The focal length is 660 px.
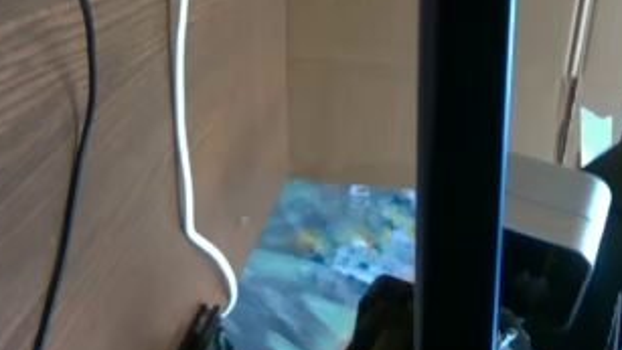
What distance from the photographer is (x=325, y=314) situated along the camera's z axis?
4.095 feet

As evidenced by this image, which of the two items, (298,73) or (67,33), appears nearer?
(67,33)

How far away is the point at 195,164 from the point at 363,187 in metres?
0.476

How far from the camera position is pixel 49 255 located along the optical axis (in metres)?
0.446

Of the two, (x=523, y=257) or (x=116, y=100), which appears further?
(x=116, y=100)

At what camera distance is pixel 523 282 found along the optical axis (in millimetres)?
169

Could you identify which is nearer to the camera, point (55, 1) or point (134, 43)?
point (55, 1)

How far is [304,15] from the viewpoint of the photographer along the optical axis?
988 mm

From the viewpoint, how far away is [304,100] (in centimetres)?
105.2

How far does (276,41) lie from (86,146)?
0.512 m

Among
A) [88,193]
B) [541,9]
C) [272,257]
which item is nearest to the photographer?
[88,193]

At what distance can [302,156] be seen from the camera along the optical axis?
43.33 inches

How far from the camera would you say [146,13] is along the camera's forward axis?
538mm

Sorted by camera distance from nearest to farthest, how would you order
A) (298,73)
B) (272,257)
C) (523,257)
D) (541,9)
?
1. (523,257)
2. (541,9)
3. (298,73)
4. (272,257)

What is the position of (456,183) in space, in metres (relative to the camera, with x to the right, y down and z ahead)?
(0.015, 0.001, 0.068)

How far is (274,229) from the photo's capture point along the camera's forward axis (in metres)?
1.174

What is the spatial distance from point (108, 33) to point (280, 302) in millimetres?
832

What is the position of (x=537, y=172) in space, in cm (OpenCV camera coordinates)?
(5.8, 0.0, 16.3)

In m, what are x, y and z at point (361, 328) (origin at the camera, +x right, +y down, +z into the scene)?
(0.017, 0.049, 0.213)

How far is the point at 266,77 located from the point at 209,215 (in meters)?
0.250

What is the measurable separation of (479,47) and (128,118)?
490 millimetres

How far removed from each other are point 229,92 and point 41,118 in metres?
0.361

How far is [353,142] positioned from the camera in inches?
42.09
